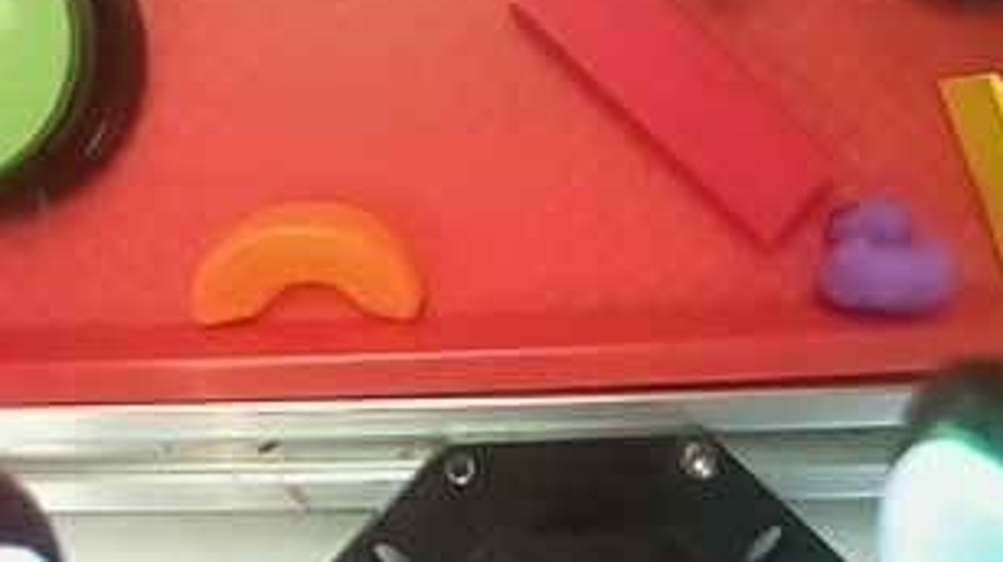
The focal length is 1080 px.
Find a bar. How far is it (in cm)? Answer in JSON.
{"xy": [668, 83], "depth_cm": 28.1}
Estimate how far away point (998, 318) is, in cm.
28.4
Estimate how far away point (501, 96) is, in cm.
29.3
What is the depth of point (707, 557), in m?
0.270
